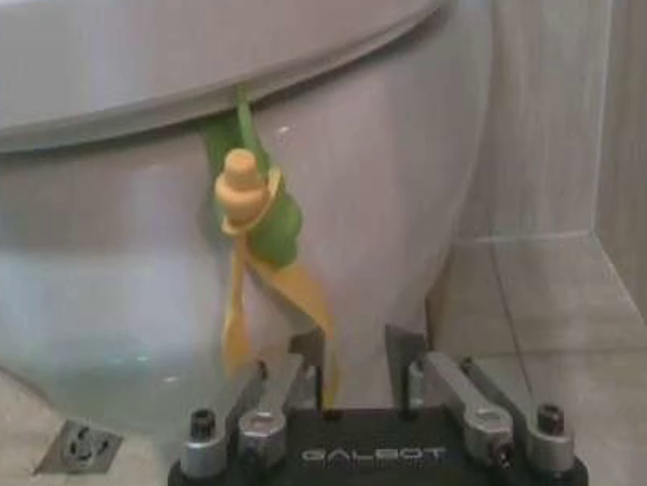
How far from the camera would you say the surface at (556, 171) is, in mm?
873 millimetres
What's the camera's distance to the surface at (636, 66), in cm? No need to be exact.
71 centimetres
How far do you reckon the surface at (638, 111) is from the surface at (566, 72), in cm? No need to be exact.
14 centimetres
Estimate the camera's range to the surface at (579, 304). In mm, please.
776 millimetres
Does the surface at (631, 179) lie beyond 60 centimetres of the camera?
yes
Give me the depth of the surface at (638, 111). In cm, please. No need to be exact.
72 centimetres
